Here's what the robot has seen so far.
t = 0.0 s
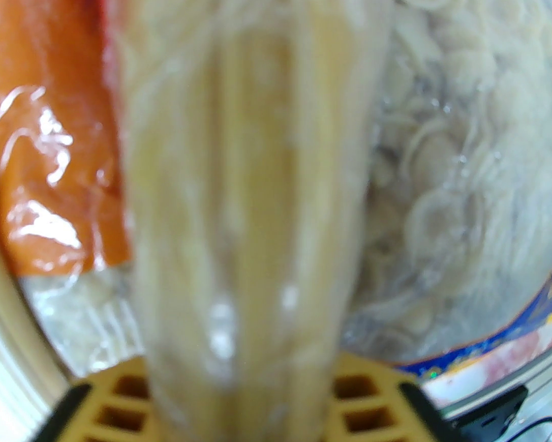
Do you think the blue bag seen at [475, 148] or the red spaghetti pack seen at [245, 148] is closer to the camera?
The red spaghetti pack.

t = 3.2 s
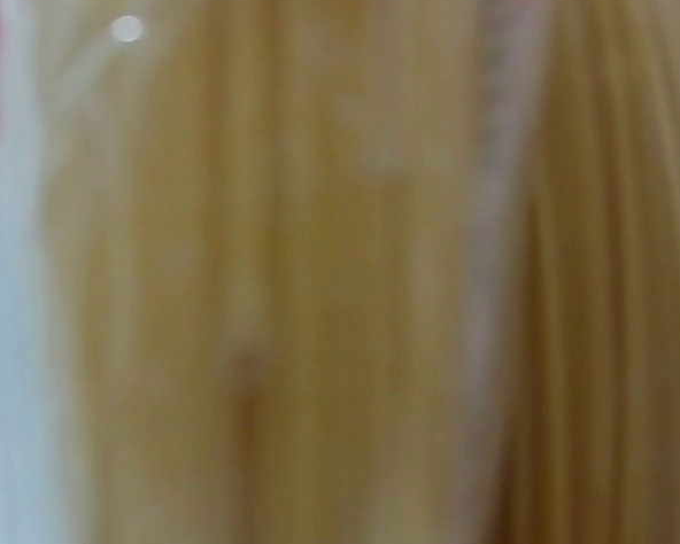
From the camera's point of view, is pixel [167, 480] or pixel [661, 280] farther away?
Pixel [661, 280].

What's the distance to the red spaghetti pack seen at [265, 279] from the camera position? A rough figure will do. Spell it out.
Forty-eight millimetres.

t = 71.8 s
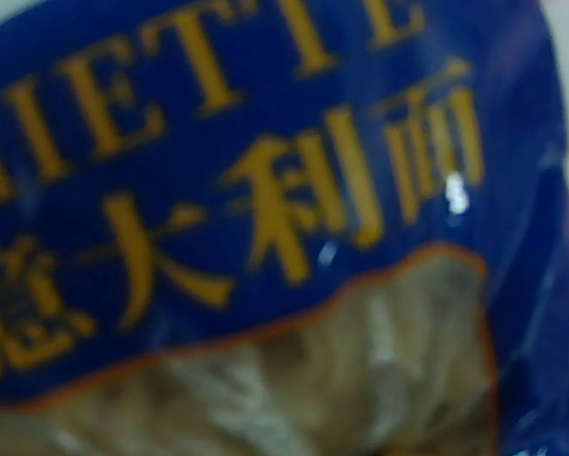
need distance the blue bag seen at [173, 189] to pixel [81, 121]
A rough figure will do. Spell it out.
Fifteen millimetres.

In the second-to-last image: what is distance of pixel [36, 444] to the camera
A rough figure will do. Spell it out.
One hundred nine millimetres.

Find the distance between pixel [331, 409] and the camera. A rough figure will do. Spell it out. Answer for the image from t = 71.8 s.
Eighty-nine millimetres.

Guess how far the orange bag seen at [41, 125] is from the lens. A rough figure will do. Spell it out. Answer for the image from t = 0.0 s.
Sixty-seven millimetres.

